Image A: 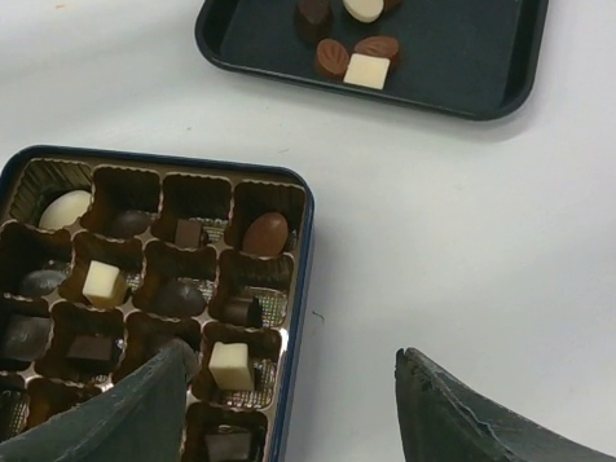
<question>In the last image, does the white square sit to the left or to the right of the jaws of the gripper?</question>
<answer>left</answer>
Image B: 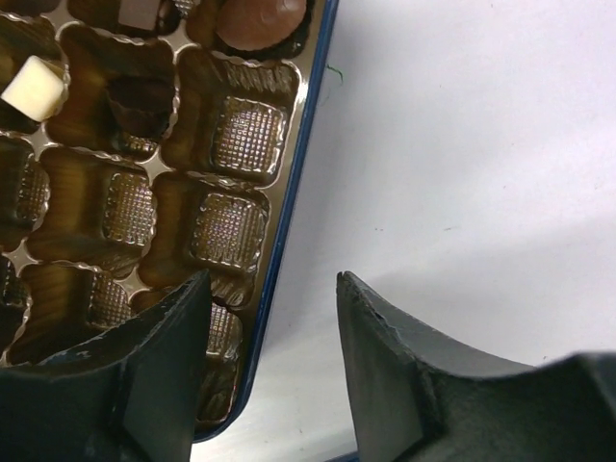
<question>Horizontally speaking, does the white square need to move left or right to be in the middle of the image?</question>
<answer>right</answer>
